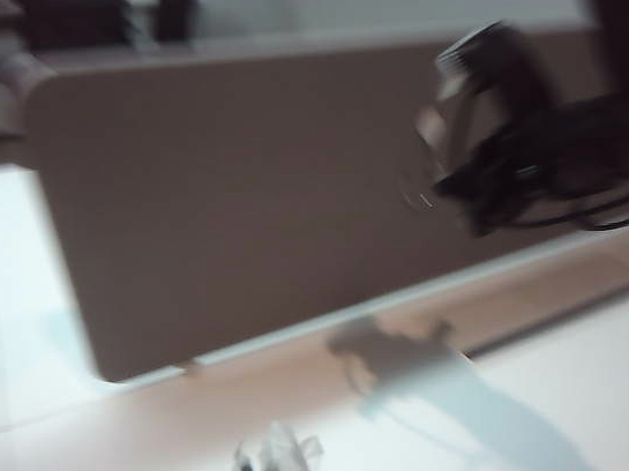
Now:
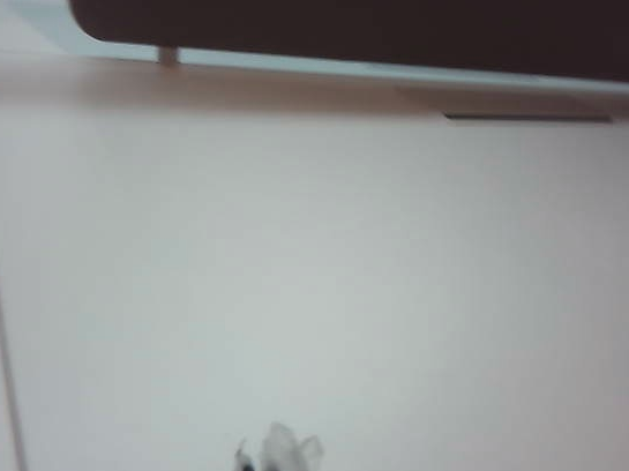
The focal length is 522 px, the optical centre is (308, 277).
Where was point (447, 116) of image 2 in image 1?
[465, 354]
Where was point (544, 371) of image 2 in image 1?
out of view
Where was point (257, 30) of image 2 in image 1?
[263, 318]
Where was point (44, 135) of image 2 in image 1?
out of view
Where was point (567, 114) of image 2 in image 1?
[596, 295]
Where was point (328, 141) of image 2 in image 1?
[344, 456]
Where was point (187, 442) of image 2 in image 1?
out of view
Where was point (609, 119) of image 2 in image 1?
out of view
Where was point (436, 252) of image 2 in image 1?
out of view
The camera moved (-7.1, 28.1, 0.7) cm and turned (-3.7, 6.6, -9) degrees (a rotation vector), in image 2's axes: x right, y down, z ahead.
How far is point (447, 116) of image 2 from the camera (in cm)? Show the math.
Same point in image 1: (465, 354)
Lens distortion: small
With the camera's turn undone = (465, 354) rotated by (3.7, -6.6, 9) degrees = (390, 337)
Parallax in y = 337 − 116 = 221 px
Pixels from centre = 337 − 277 = 60 px
Depth = (focal length × move down − pixels from centre × move ahead) / parallax = (522 × 28.1 − 60 × 0.7) / 221 = (14668.2 − 42) / 221 = 14626.2 / 221 = 66.2 cm
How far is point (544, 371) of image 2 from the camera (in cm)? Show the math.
Same point in image 1: out of view, so can't triangulate
Depth ≈ 32.4 cm
